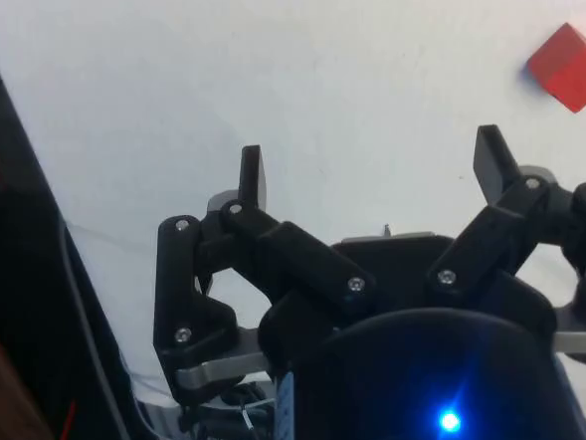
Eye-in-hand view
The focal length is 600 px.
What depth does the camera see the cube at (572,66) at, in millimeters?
Approx. 521 millimeters.
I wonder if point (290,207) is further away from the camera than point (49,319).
No.
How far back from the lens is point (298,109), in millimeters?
Approx. 612 millimeters.
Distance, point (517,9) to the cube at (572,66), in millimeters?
Approx. 71 millimeters.
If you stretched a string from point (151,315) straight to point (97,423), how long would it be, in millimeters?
Approx. 534 millimeters.
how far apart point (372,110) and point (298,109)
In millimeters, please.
Approx. 74 millimeters.
